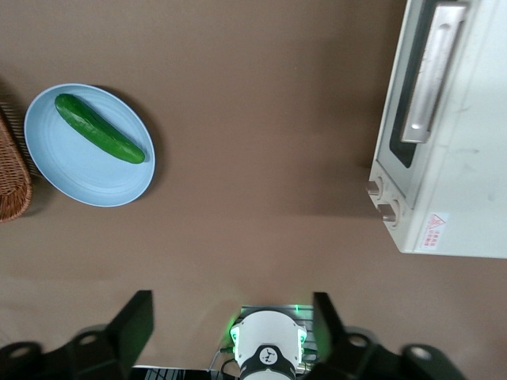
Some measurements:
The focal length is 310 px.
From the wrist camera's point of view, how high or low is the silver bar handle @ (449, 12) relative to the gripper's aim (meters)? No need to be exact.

0.20 meters up

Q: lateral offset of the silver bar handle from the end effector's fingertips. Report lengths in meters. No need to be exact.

0.18 meters to the right

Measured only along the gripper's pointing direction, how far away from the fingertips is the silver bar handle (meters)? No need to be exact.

0.15 meters

